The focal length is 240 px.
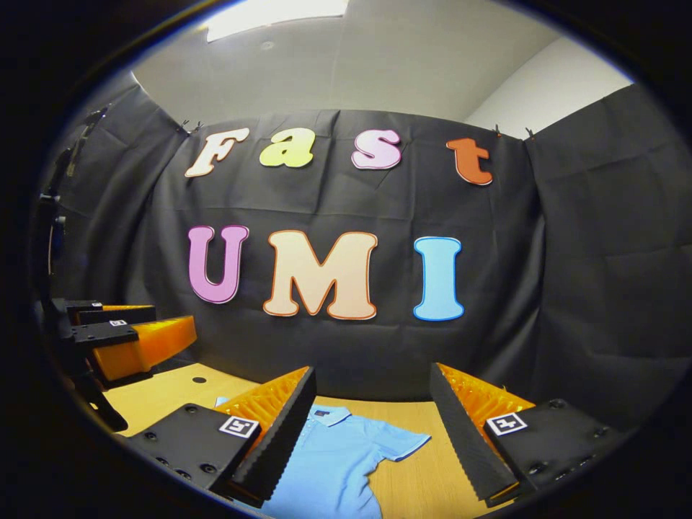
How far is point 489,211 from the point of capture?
30.09 inches

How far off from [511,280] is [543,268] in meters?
0.195

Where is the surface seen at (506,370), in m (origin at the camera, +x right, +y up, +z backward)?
(0.570, -0.462, -0.597)

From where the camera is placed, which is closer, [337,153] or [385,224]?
[385,224]

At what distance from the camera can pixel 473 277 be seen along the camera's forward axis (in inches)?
26.73

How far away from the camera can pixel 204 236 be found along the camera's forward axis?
0.722 m

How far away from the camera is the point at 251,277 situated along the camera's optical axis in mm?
702

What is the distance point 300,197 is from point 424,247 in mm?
474

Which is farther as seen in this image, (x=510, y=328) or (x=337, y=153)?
(x=337, y=153)

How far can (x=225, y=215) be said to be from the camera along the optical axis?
75.2cm

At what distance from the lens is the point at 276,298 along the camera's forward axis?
2.245ft

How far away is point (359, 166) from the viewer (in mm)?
838

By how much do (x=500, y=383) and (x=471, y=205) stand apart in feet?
2.601

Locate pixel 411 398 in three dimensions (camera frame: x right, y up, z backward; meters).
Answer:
(0.203, -0.534, -0.621)

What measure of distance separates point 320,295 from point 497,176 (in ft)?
3.138

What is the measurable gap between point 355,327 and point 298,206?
1.622ft

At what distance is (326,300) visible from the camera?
68.3cm

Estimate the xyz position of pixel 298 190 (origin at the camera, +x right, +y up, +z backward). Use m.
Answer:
(-0.179, 0.282, -0.794)

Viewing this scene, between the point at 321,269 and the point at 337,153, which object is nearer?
the point at 321,269

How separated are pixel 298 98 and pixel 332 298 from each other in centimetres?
234.1

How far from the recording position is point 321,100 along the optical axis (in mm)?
1861
